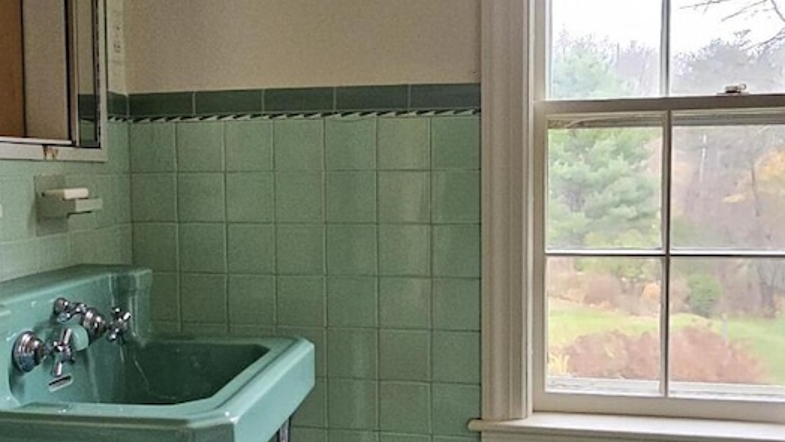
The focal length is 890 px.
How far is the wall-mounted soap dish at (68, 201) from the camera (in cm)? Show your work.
Edge pixels: (35, 206), (102, 201)
Actual span ~ 13.1 cm
Apparent span = sqrt((102 - 35)**2 + (206 - 201)**2) = 67 px
Distance = focal length * actual span / apparent span = 890 * 13.1 / 67 = 174.0 cm
